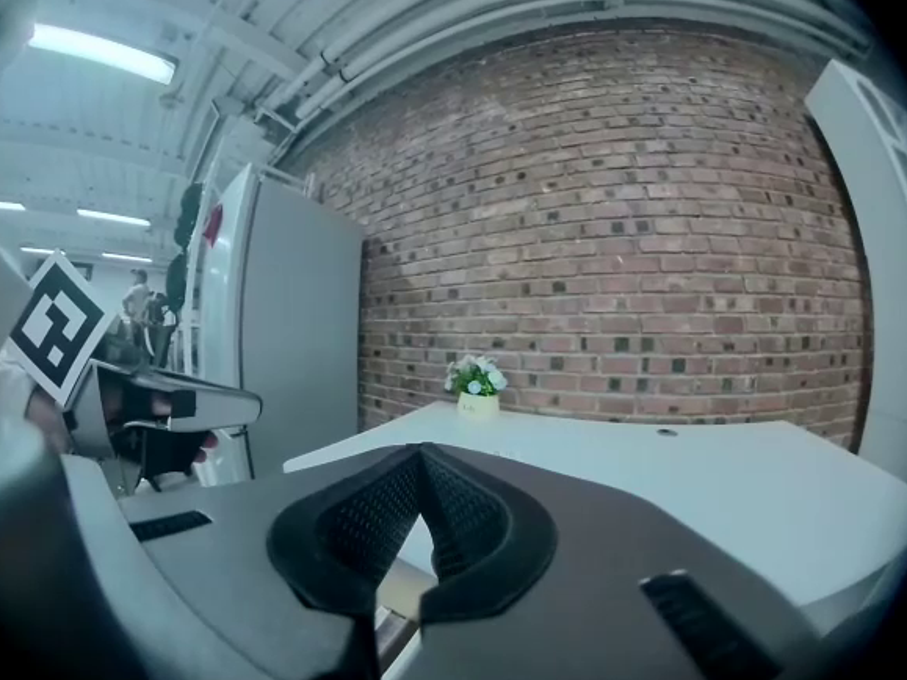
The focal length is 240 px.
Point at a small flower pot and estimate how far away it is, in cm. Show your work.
Position in the image: (473, 406)
Edges: (457, 404), (498, 408)
Apparent size = √((498 − 457)² + (408 − 404)²) = 41 px
Physical size ≈ 11.7 cm
Distance from the camera = focal length × physical size / apparent size = 240 × 11.7 / 41 = 68.5 cm
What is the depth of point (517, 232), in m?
0.727
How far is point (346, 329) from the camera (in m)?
0.933
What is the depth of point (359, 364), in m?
1.070
